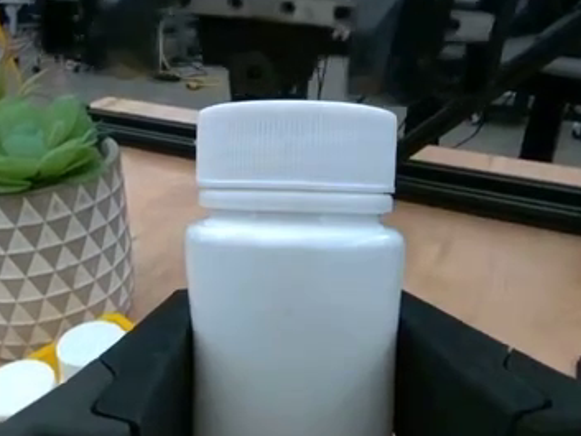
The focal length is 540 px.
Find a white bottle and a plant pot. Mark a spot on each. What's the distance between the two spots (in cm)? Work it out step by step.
White bottle: pixel (293, 252), depth ≈ 7.9 cm
Plant pot: pixel (33, 245), depth ≈ 32.3 cm
Difference across the image ≈ 13.0 cm
Depth difference = 32.3 - 7.9 = 24.4 cm
Total distance = sqrt(difference across the image^2 + depth difference^2) = sqrt(13.0^2 + 24.4^2) = 27.6 cm
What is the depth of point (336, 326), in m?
0.081
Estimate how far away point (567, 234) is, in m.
0.502
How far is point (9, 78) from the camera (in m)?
0.362
